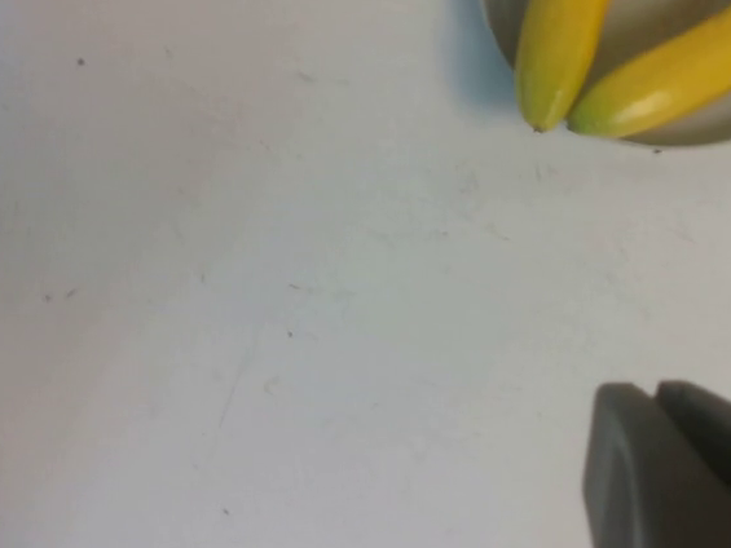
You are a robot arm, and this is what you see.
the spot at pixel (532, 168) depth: 37.5 cm
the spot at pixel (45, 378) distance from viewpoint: 36.8 cm
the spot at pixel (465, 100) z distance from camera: 38.0 cm
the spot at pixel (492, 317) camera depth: 36.7 cm
